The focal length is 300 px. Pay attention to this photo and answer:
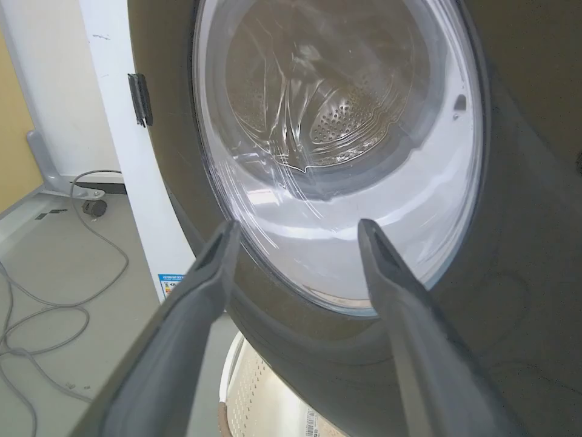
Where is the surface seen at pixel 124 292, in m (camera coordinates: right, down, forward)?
(-0.405, 0.181, 0.737)

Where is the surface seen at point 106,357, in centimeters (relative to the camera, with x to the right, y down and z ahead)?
(-36.8, 27.8, 60.1)

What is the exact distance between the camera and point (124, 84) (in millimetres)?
381

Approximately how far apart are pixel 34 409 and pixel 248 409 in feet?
1.26

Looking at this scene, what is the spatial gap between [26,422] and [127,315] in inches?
9.45

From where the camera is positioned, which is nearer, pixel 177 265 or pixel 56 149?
pixel 177 265

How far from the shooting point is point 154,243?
53.9cm

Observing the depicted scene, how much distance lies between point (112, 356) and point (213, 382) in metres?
0.22

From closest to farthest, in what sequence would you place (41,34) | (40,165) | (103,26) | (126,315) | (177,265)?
1. (103,26)
2. (177,265)
3. (126,315)
4. (41,34)
5. (40,165)

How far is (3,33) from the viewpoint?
776mm

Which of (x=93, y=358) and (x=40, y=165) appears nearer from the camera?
(x=93, y=358)

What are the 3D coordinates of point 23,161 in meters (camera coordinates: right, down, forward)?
(-0.819, -0.174, 0.908)

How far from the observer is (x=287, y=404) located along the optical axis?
525mm

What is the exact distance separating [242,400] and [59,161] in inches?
40.85

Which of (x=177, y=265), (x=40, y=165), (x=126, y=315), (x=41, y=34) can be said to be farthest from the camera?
(x=40, y=165)

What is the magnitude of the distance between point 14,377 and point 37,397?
77 mm

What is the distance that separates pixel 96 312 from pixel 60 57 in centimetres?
72.9

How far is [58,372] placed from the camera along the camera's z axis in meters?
0.57

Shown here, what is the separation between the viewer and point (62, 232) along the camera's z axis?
93.4 cm

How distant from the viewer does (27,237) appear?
0.91 meters

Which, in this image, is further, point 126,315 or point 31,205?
point 31,205

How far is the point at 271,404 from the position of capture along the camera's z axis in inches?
20.61

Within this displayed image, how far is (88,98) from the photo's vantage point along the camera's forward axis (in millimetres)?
913
